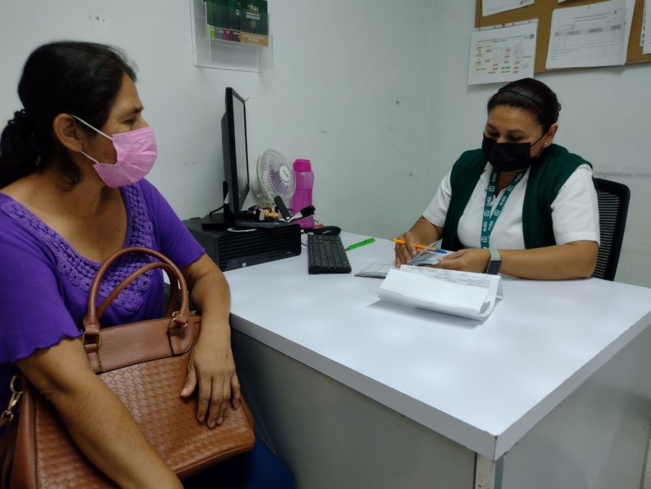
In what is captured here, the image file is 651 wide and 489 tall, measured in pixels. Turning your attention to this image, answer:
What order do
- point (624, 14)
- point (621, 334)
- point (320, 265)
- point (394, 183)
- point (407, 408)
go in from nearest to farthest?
point (407, 408) < point (621, 334) < point (320, 265) < point (624, 14) < point (394, 183)

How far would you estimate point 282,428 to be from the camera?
1009 mm

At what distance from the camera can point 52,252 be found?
812mm

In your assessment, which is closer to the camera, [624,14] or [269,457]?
[269,457]

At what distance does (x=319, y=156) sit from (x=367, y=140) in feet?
1.17

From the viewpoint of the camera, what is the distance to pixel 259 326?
96 centimetres

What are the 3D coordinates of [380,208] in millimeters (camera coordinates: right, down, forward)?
(317, -205, 2557)

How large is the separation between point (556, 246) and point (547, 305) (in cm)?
28

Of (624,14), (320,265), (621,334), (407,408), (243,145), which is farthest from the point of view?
(624,14)

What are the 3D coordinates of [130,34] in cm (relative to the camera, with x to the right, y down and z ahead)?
(-65, -70, 148)

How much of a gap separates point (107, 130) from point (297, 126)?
1.25 meters

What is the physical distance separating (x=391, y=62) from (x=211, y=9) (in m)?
1.12

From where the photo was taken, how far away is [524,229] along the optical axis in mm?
1414

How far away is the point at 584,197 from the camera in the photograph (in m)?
1.31

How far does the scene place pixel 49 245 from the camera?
81 cm

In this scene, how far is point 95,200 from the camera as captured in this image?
3.05ft

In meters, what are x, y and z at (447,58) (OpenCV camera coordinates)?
(0.70, -1.07, 2.55)

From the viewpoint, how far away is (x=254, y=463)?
0.95 metres

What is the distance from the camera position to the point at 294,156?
6.78 feet

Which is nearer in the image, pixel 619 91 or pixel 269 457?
pixel 269 457

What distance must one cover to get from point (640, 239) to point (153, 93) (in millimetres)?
2178

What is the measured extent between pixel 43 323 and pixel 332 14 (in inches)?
73.6

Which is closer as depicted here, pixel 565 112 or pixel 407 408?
pixel 407 408
